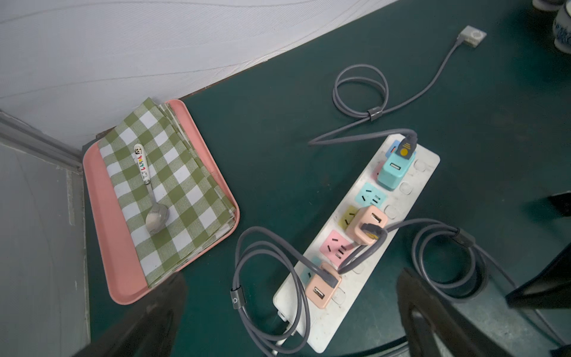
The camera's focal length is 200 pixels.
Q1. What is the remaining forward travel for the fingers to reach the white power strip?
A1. about 170 mm

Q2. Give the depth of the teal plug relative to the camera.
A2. about 252 mm

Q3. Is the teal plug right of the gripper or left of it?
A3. right

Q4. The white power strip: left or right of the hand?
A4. right

